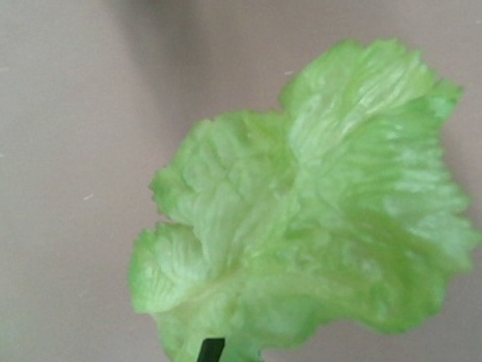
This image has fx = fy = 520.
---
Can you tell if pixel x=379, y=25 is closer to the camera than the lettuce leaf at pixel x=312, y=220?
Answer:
no
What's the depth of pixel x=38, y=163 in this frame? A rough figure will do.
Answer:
15 inches
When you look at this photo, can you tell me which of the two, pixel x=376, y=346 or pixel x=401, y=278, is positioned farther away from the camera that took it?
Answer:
pixel x=376, y=346
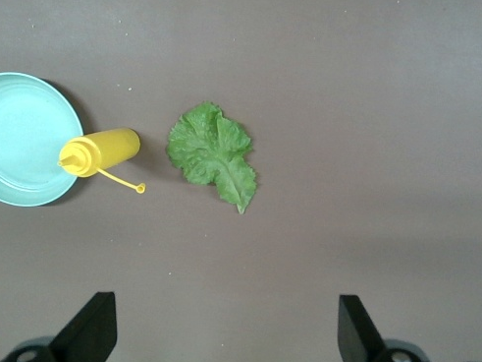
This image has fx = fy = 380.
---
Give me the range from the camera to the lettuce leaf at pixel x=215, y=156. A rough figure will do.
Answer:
22 inches
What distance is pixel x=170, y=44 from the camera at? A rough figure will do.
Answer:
21 inches
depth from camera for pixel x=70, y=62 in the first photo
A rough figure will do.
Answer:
13 inches
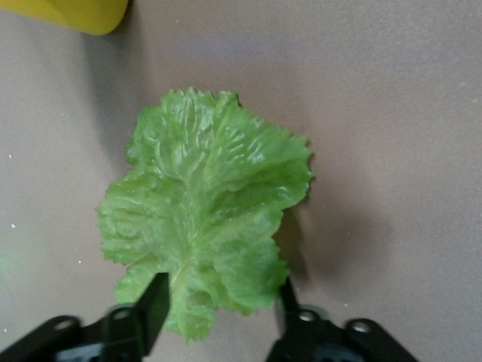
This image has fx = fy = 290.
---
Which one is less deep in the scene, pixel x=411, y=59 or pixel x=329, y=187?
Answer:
pixel x=411, y=59
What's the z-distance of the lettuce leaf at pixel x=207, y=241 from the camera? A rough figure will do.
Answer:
6 inches
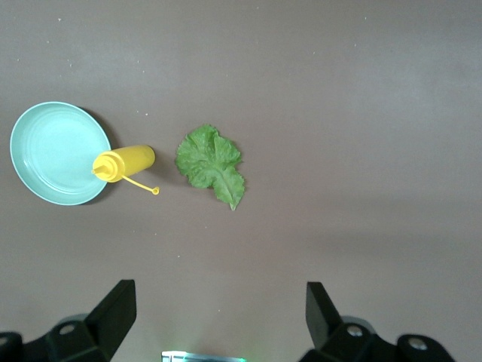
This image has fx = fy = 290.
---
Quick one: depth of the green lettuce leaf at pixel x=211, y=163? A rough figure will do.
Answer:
22 inches
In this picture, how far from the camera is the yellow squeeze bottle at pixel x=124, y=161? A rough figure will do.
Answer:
18 inches
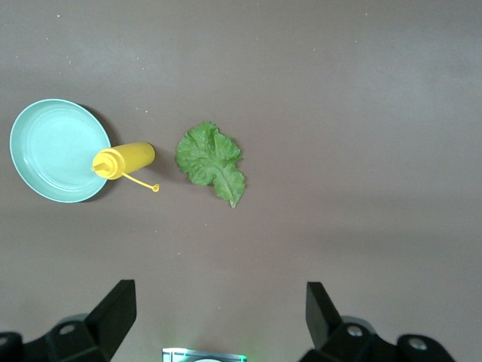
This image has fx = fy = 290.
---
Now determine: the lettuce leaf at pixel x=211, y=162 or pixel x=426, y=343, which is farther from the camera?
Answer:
the lettuce leaf at pixel x=211, y=162
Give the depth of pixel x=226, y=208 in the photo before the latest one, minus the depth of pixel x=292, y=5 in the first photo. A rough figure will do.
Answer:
13 inches
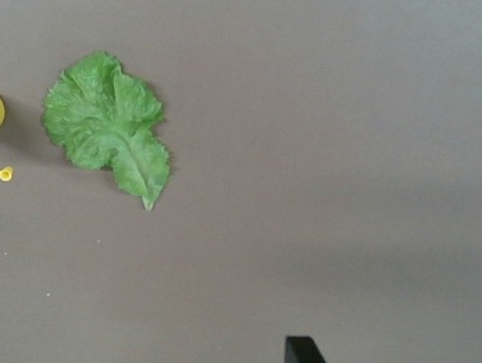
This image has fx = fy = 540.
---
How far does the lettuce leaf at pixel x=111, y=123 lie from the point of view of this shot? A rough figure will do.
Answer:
21 inches
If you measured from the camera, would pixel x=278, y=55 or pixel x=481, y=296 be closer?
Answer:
pixel x=278, y=55
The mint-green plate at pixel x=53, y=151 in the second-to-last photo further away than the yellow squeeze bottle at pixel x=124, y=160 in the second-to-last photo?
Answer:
yes
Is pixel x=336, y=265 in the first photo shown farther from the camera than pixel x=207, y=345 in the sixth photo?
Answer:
no
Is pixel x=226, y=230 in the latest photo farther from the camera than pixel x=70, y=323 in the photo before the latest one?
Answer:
yes
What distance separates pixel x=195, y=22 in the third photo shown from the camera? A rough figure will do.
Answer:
6 inches
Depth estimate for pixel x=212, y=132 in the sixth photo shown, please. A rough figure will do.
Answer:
22 inches
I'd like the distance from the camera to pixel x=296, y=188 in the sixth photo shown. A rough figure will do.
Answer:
23 inches
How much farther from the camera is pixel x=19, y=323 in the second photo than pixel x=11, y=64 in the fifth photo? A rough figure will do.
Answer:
5 inches
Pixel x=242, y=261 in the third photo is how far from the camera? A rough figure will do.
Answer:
5 inches
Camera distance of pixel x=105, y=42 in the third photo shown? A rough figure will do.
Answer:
7 inches
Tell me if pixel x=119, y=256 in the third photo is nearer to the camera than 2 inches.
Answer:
no
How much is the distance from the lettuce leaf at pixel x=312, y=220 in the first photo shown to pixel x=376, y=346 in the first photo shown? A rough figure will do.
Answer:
7 inches
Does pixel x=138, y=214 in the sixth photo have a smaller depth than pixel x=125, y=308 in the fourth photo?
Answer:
no
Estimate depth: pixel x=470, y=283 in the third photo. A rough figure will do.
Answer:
5 inches
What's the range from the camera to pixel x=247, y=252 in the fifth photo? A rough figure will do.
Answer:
24 inches
